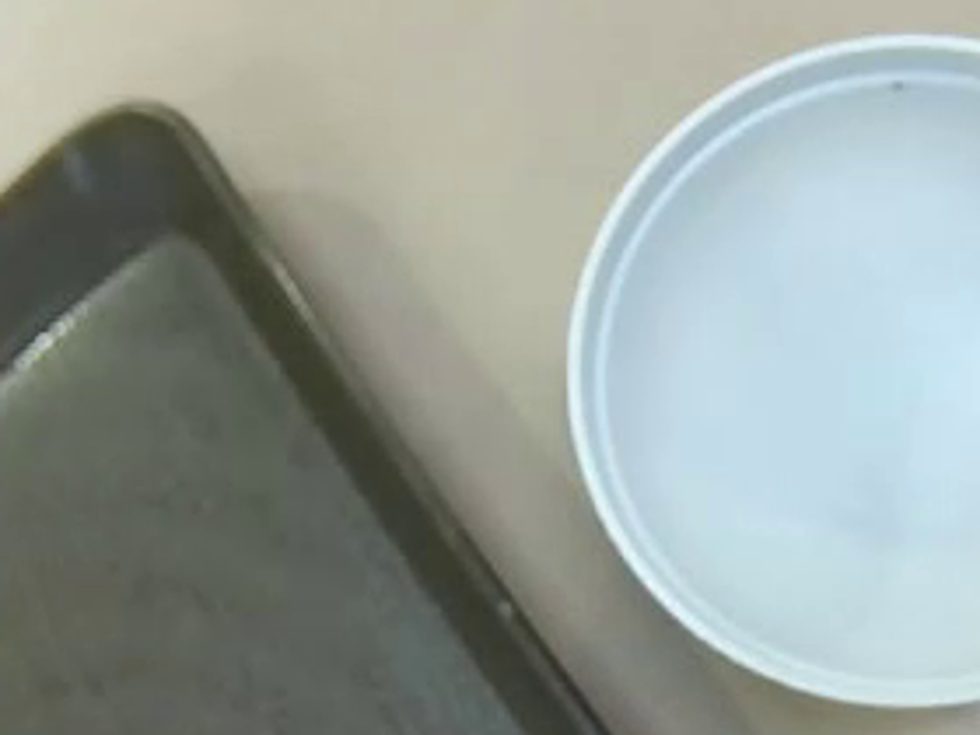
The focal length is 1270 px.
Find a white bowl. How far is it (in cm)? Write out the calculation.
Position in the image: (915, 358)
Edges: (911, 36), (911, 705)
Apparent size = 705 - 36 = 669 px
Physical size ≈ 12.9 cm
Distance from the camera = focal length · physical size / apparent size = 1270 · 12.9 / 669 = 24.5 cm
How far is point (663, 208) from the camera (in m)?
0.25
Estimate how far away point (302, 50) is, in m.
0.27
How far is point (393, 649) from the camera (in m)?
0.24
